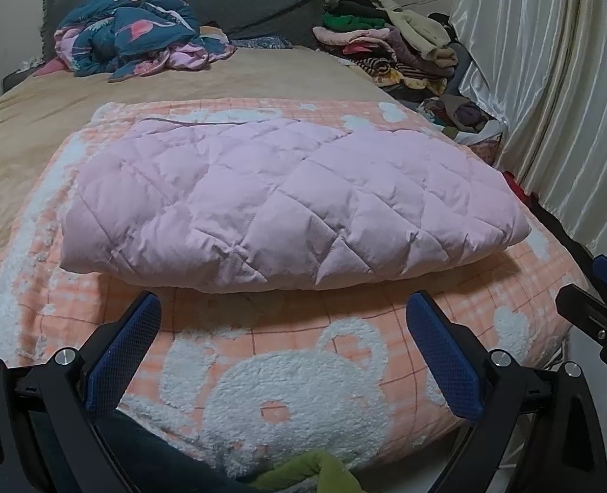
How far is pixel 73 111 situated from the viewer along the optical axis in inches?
25.42

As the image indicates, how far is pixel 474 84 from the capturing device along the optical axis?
5.148 feet

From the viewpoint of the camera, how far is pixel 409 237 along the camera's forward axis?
297 mm

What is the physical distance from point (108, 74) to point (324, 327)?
4.610ft

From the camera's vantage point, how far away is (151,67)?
95.3 cm

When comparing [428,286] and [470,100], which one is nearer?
[428,286]

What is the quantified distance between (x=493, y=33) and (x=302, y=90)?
1.587 meters

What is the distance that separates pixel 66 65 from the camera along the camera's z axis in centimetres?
103.0

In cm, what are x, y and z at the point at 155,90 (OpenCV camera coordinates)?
(-48.4, -50.2, 80.3)

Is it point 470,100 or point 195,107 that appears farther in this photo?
point 470,100

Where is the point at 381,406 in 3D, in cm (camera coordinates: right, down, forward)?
(8.1, 16.4, 27.0)

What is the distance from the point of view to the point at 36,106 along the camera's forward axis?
0.676 metres

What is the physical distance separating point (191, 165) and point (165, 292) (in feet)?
0.453

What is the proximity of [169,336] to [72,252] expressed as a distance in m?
0.122

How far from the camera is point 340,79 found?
1.126 meters

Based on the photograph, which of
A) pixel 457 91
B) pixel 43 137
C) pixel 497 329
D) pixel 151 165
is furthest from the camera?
pixel 457 91

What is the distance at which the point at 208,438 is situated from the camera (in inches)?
8.65

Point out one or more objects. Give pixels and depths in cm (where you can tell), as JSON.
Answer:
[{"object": "checked blanket", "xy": [297, 370], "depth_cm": 27.2}, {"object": "curtain", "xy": [586, 72]}, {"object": "pink quilted garment", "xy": [282, 204], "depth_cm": 26.8}]
